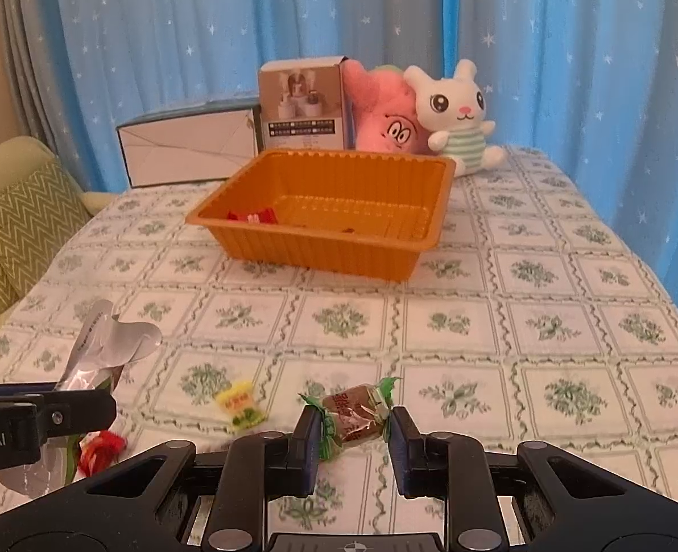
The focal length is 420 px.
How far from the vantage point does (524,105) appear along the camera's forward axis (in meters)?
0.75

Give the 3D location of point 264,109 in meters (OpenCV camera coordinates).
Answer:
(-0.123, -0.276, 0.658)

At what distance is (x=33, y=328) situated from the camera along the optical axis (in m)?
0.42

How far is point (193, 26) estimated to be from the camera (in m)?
0.91

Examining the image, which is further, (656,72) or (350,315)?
(656,72)

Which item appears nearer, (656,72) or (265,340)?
(265,340)

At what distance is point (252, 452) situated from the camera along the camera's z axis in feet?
0.27

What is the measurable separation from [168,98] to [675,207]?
1.32 metres

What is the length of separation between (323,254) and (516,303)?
0.20 metres

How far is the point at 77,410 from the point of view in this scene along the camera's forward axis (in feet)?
0.48

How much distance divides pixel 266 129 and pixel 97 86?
92.0 cm

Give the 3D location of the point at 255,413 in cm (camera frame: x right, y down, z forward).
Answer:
(-6.3, 10.1, 30.2)

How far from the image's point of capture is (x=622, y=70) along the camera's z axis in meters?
0.65

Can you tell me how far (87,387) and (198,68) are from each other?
1041 mm

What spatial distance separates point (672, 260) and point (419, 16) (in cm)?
78.2

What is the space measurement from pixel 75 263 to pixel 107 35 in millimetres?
959

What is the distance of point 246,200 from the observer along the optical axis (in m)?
0.54

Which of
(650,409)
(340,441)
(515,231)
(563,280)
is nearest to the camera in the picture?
(340,441)

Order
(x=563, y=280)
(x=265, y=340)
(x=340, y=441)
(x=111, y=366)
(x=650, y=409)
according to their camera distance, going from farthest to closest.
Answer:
(x=563, y=280) > (x=265, y=340) > (x=650, y=409) > (x=111, y=366) > (x=340, y=441)

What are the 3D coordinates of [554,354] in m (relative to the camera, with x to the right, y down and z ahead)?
(0.189, 0.065, 0.335)

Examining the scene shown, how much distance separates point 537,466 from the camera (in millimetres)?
72

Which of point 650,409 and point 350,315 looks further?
point 350,315

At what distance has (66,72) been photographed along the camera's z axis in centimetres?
115.1
